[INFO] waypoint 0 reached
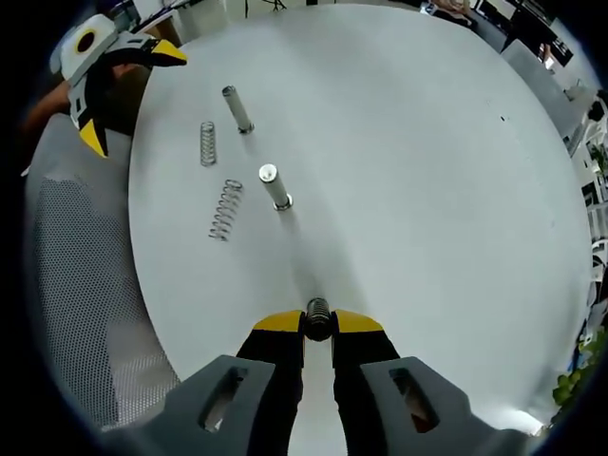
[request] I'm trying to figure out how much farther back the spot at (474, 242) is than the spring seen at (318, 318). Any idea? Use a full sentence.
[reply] From the camera, the spot at (474, 242) is more distant than the spring seen at (318, 318) by 4.4 cm.
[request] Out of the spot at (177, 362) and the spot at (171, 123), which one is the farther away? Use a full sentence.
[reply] Between the spot at (177, 362) and the spot at (171, 123), the one lying at greater depth is the spot at (171, 123).
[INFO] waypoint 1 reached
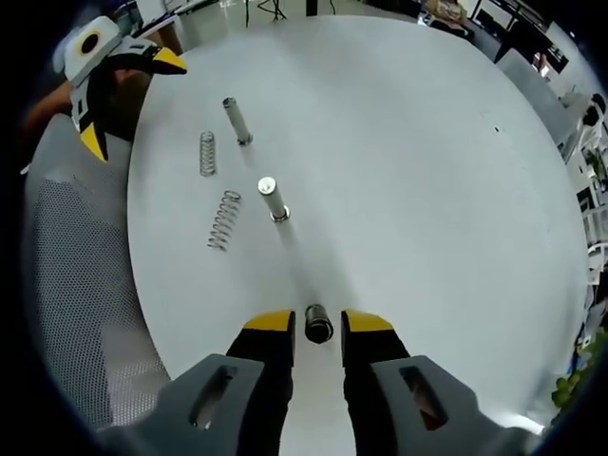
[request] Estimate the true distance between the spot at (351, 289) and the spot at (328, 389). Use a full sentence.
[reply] Taking depth into account, the spot at (351, 289) and the spot at (328, 389) are 9.4 cm apart.
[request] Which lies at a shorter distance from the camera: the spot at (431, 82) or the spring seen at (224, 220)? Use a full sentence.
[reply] Comparing the spot at (431, 82) with the spring seen at (224, 220), the nearer to the camera is the spring seen at (224, 220).
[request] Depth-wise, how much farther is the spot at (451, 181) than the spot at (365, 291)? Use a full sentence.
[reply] Along the optical axis, the spot at (451, 181) is offset behind the spot at (365, 291) by 2.9 cm.
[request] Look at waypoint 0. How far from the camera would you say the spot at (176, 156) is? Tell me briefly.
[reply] The spot at (176, 156) sits 18.1 cm from the camera.
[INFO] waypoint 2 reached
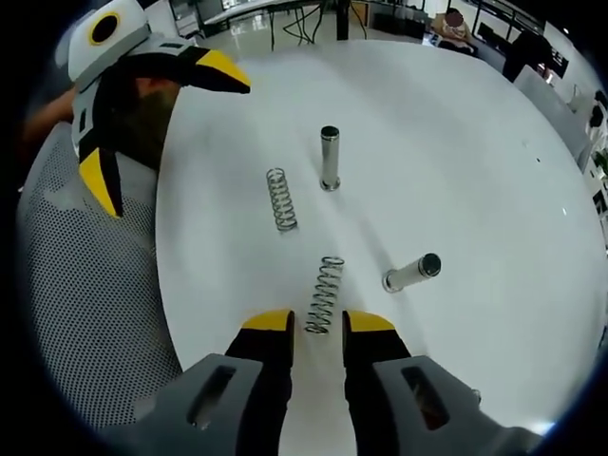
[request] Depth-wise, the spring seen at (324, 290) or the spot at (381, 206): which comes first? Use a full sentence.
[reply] Looking at the spring seen at (324, 290) and the spot at (381, 206), what sits nearer the lens is the spring seen at (324, 290).
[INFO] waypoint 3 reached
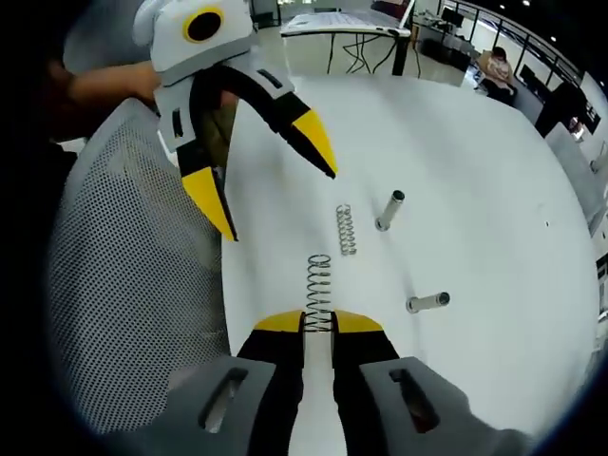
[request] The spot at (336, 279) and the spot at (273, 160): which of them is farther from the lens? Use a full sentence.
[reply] Depth comparison of the spot at (336, 279) and the spot at (273, 160): the farther is the spot at (273, 160).
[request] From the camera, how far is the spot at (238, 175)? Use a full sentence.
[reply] The distance from the camera to the spot at (238, 175) is 25.3 cm.
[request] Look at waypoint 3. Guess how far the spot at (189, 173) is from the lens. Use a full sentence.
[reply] Along the camera's viewing axis, the spot at (189, 173) is 10.3 cm out.
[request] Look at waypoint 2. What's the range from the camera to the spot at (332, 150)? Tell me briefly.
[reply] The spot at (332, 150) is at a depth of 12.5 cm.
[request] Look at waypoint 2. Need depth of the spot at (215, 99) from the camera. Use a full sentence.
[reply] Relative to the camera, the spot at (215, 99) sits at a depth of 25.2 cm.
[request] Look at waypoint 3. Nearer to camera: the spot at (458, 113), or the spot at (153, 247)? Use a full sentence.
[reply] Of the spot at (458, 113) and the spot at (153, 247), the lower depth value goes to the spot at (153, 247).
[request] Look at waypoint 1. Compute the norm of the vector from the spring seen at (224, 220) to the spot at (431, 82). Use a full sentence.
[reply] The 3D distance between the spring seen at (224, 220) and the spot at (431, 82) comes to 38.2 cm.
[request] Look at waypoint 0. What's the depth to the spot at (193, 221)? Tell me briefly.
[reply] The spot at (193, 221) is at a depth of 16.4 cm.
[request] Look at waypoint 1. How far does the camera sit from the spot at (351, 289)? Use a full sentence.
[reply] The spot at (351, 289) appears at a camera distance of 15.4 cm.
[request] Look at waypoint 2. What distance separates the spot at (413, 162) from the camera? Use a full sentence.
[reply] From the look of it, the spot at (413, 162) is 17.0 cm from the camera.
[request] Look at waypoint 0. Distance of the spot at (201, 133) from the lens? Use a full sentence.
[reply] Looking through the camera, the spot at (201, 133) is about 18.5 cm away.
